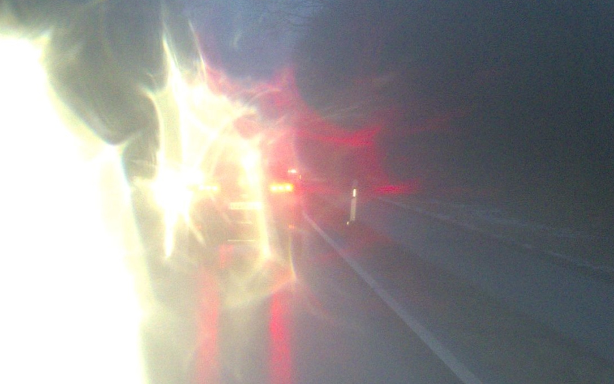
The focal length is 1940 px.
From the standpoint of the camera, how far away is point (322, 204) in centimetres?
2875

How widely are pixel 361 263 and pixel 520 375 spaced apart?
45.7 feet

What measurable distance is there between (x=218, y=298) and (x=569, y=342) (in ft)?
39.4

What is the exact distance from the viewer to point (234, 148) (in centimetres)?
2851

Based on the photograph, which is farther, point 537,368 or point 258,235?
point 258,235

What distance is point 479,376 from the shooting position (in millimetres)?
14092

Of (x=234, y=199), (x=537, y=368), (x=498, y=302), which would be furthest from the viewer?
(x=234, y=199)

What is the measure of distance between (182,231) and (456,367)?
13.7 m

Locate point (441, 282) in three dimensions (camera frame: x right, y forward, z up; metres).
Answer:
(1.74, 25.27, -1.17)

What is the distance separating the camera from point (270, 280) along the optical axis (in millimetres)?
28688

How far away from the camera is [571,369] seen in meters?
14.9

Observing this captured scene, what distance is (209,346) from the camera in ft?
94.1

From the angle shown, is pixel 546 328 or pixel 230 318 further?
pixel 230 318

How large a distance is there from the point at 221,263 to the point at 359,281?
206 cm

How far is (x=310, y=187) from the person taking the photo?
2868 centimetres

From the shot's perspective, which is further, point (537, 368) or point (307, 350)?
point (307, 350)

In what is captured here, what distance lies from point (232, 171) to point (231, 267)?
1430 millimetres

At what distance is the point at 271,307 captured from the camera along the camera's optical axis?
28736 mm

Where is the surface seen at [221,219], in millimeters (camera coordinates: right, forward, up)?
(-1265, 28701, -406)

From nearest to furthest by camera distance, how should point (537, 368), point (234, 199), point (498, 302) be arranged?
point (537, 368) → point (498, 302) → point (234, 199)

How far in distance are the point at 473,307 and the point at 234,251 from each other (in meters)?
8.12

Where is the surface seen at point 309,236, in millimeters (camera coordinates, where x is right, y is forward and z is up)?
(40, 28745, -651)

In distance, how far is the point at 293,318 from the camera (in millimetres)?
28771
